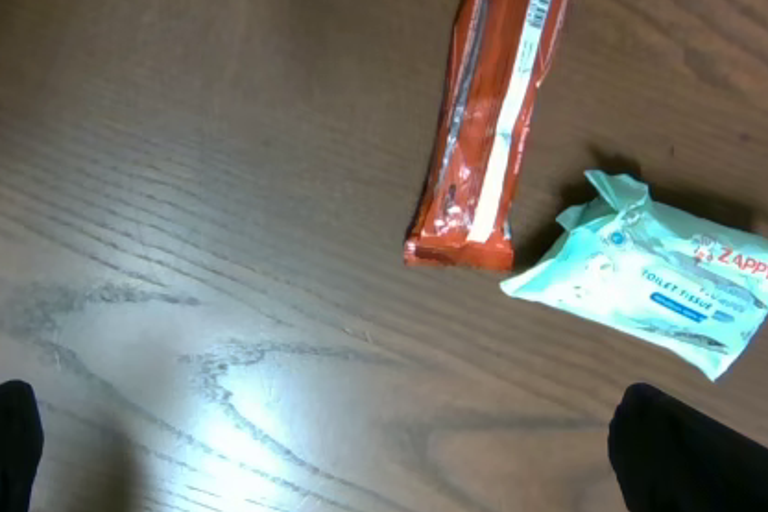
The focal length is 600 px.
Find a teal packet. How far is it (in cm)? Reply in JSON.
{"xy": [654, 270], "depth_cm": 27.9}
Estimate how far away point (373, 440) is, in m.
0.312
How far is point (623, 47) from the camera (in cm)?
28.2
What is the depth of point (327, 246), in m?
0.291
